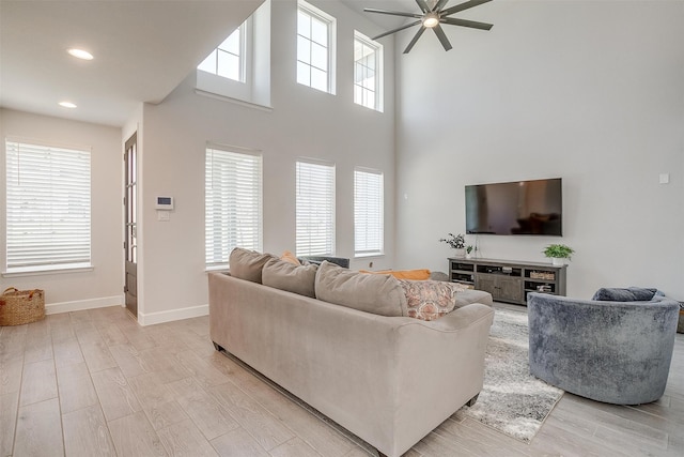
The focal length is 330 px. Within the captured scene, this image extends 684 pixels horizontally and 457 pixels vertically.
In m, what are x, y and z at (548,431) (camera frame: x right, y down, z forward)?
(1.17, 1.15, 1.88)

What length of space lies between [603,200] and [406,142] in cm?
342

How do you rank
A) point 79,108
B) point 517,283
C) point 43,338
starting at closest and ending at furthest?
point 43,338 → point 79,108 → point 517,283

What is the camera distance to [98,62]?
9.16ft

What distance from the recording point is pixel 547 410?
2.08 metres

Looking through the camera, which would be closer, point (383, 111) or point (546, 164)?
point (546, 164)

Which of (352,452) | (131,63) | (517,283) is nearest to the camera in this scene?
(352,452)

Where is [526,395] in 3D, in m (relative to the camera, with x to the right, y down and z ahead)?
(1.25, 1.13, 2.25)

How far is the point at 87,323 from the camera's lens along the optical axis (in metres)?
3.85

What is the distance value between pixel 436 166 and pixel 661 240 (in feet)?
10.8

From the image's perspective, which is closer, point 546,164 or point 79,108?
point 79,108

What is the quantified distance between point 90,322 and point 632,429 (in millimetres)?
5027

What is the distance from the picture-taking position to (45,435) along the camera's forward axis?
185 cm

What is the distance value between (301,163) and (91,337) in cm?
351

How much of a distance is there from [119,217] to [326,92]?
3768 millimetres

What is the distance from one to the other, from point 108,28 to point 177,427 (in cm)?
262

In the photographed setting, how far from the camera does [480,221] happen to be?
548cm

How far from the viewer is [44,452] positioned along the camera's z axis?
1.71 meters

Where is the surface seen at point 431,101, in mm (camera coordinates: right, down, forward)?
(1679, -2393, 6250)

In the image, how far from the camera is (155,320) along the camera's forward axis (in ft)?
12.7

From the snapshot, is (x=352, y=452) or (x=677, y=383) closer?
(x=352, y=452)

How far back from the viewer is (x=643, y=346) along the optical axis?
81.7 inches

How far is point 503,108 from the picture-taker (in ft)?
17.5
